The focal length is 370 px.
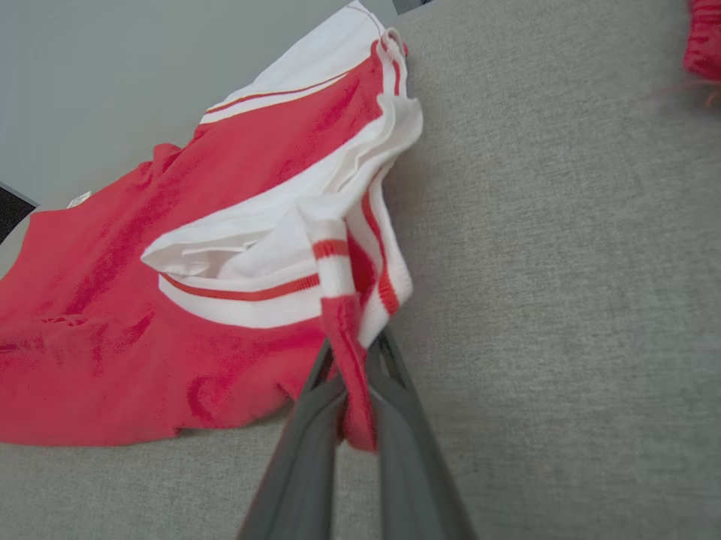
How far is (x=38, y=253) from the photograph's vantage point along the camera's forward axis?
30.9 cm

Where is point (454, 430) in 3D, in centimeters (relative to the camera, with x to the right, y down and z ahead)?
(2.8, 4.8, 10.7)

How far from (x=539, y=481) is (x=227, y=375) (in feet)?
0.365

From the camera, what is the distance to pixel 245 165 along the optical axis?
22.1 centimetres

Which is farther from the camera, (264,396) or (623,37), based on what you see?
(623,37)

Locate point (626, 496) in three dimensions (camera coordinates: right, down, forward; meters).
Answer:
(0.065, 0.055, 0.085)

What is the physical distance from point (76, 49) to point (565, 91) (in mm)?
739

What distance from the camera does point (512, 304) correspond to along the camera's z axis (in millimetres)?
118

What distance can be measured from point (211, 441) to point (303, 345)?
59mm

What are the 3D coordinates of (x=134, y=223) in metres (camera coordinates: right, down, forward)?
(-0.149, -0.031, 0.242)

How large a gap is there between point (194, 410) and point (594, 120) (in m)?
0.188

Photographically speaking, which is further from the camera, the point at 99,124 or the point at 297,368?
the point at 99,124

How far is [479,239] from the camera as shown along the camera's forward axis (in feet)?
0.440

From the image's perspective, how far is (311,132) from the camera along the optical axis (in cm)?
20.8

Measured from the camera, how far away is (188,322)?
0.161 m

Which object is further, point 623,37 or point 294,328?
point 623,37

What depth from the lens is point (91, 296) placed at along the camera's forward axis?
9.06 inches

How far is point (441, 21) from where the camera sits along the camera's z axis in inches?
9.36

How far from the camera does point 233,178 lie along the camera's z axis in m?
0.221

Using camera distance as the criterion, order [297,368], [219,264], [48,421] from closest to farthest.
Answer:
[297,368] → [219,264] → [48,421]

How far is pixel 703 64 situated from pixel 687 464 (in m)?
0.114

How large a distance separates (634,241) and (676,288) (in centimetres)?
1.8

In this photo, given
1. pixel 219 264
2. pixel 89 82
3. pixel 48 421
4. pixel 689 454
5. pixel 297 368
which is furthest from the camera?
pixel 89 82
